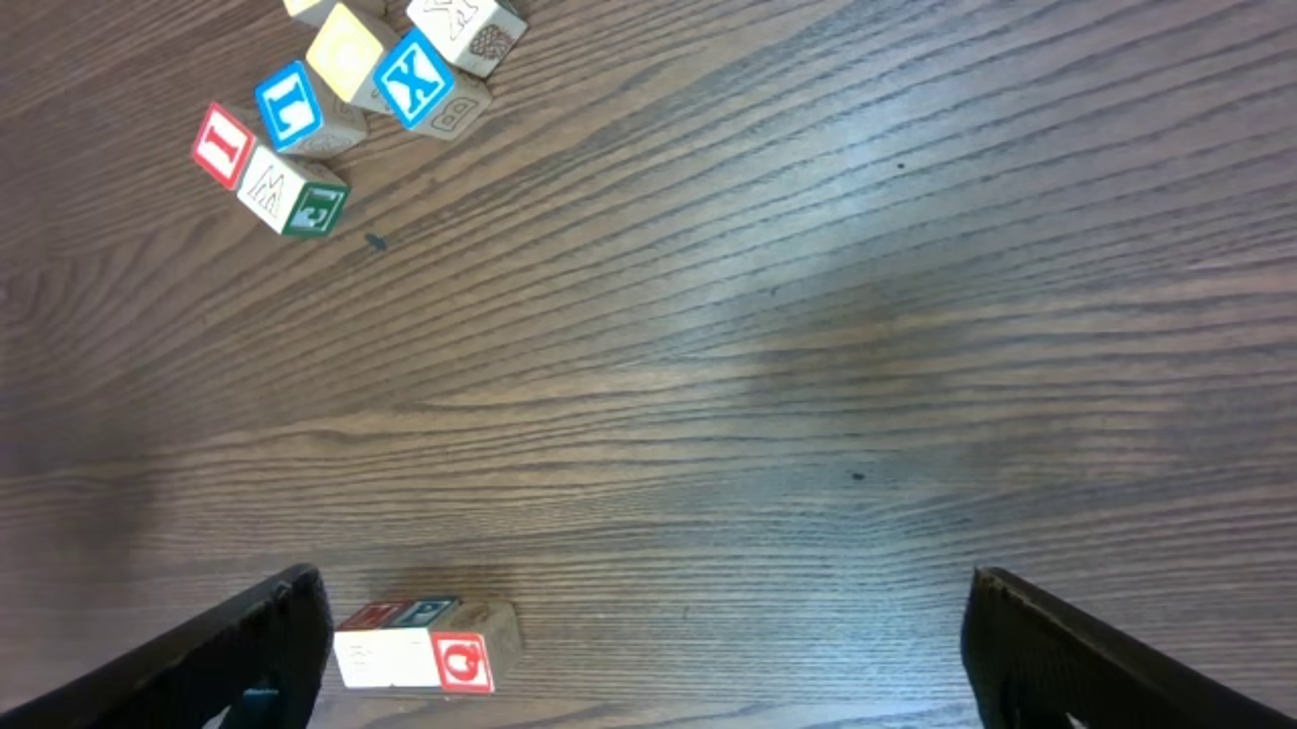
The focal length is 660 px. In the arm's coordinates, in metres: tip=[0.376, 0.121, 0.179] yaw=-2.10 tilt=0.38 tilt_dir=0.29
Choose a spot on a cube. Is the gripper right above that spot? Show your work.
Cube: pixel (434, 94)
Spot straight below the gripper: (774, 373)
Error right in the picture ≈ -0.136 m
Error up in the picture ≈ 0.112 m
Picture right, in the arm's axes = (cos(yaw), sin(yaw)) = (cos(-2.10), sin(-2.10)) = (-0.505, -0.863)
Picture up, in the arm's axes = (-sin(yaw), cos(yaw)) = (0.863, -0.505)
Move = error right · picture right + error up · picture up = -0.136 · (-0.505, -0.863) + 0.112 · (0.863, -0.505) = (0.165, 0.061) m
New position = tip + move = (0.376, 0.121) + (0.165, 0.061) = (0.541, 0.182) m
Distance to move = √(0.165² + 0.061²) = 0.176 m
Lined up (within 0.02 m)? 0.176 ≥ 0.02, so no
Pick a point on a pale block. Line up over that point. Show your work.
Pale block: pixel (353, 43)
Spot straight below the gripper: (774, 373)
Error right in the picture ≈ -0.175 m
Error up in the picture ≈ 0.135 m
Picture right, in the arm's axes = (cos(yaw), sin(yaw)) = (cos(-2.10), sin(-2.10)) = (-0.505, -0.863)
Picture up, in the arm's axes = (-sin(yaw), cos(yaw)) = (0.863, -0.505)
Move = error right · picture right + error up · picture up = -0.175 · (-0.505, -0.863) + 0.135 · (0.863, -0.505) = (0.205, 0.083) m
New position = tip + move = (0.376, 0.121) + (0.205, 0.083) = (0.581, 0.204) m
Distance to move = √(0.205² + 0.083²) = 0.221 m
Lined up to begin with (within 0.02 m)? 0.221 ≥ 0.02, so no
